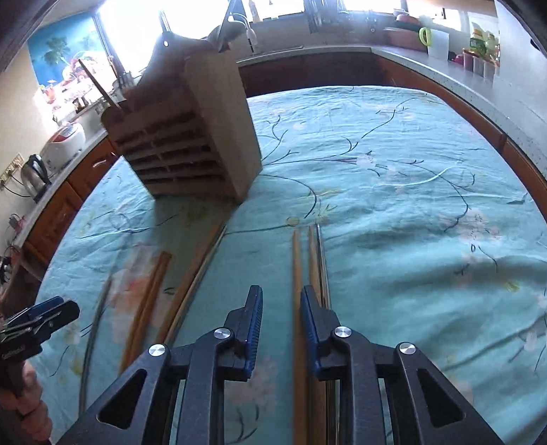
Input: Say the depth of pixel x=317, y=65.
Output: Roughly 0.869 m.
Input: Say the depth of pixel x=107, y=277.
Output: Roughly 0.185 m.
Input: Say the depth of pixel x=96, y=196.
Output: Roughly 0.344 m.
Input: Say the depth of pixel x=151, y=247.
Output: Roughly 0.196 m.
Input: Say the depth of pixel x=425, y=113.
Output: Roughly 0.259 m.
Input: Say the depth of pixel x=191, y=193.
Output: Roughly 0.221 m.
